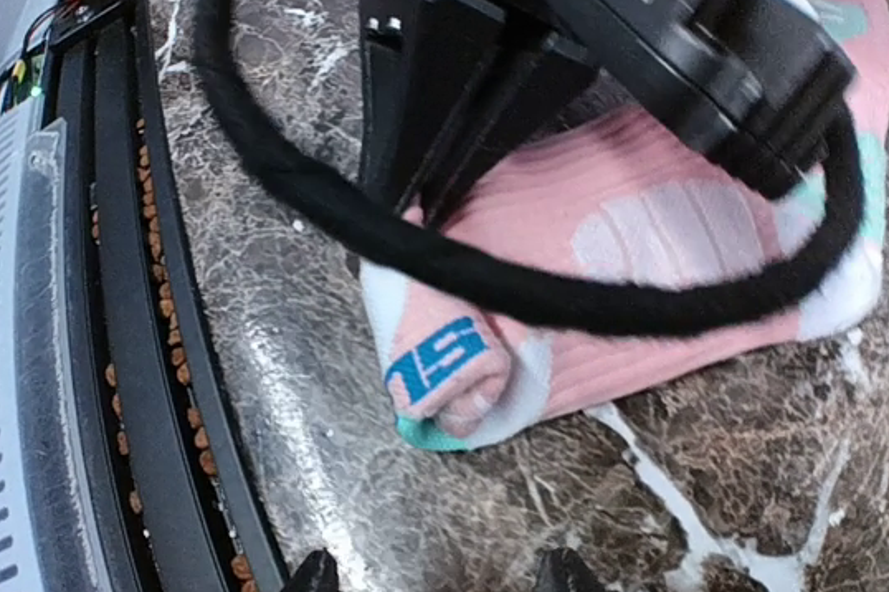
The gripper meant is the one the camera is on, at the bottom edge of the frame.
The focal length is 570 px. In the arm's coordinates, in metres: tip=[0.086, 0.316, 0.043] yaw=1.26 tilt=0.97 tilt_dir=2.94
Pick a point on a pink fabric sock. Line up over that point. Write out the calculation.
Pink fabric sock: pixel (610, 202)
Spot straight below the gripper: (469, 579)
Error right in the picture: about 0.046 m
Error up in the picture: about 0.101 m
Picture right, in the arm's axes = (cos(yaw), sin(yaw)) = (cos(1.26), sin(1.26)) = (0.306, 0.952)
Picture up, in the arm's axes = (-sin(yaw), cos(yaw)) = (-0.952, 0.306)
Move = error right * picture right + error up * picture up = 0.046 * (0.306, 0.952) + 0.101 * (-0.952, 0.306) = (-0.082, 0.075) m
New position = tip + move = (0.086, 0.316) + (-0.082, 0.075) = (0.004, 0.391) m
Length of the move = sqrt((-0.082)^2 + 0.075^2) = 0.111 m
Lined up to begin with (within 0.02 m)? 0.111 >= 0.02, so no
